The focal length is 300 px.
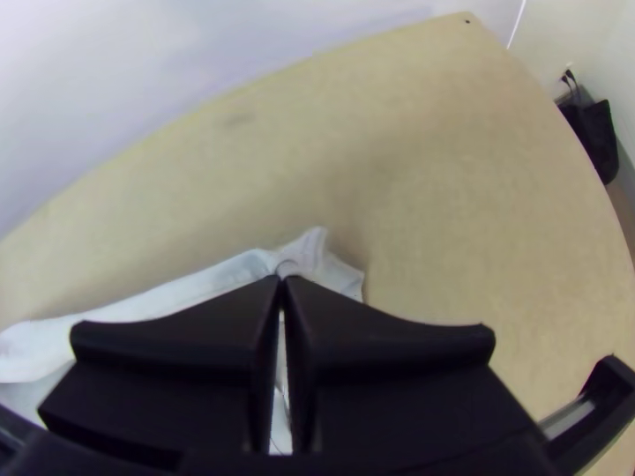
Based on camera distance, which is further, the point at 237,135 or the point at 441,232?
the point at 237,135

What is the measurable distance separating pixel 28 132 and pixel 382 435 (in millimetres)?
469

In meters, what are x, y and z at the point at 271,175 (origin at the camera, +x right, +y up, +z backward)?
(-0.038, 0.051, -0.245)

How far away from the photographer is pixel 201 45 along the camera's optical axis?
0.912 ft

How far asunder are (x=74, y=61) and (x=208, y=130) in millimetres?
189

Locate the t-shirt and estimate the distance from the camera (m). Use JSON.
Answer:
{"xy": [213, 279], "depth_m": 0.218}

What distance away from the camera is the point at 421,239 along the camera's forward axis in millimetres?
218

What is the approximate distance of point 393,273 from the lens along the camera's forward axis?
21.6 centimetres

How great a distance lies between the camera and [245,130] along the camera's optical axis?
0.258 m

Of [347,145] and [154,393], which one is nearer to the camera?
[154,393]

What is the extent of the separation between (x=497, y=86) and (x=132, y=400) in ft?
1.094

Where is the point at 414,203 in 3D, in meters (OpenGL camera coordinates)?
(0.075, 0.025, -0.225)

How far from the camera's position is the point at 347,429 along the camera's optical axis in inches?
1.31

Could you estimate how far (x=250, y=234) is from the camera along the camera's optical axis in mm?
237

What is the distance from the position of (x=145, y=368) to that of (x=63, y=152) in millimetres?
459

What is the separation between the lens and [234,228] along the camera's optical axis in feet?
0.788

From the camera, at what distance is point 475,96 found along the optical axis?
0.770ft
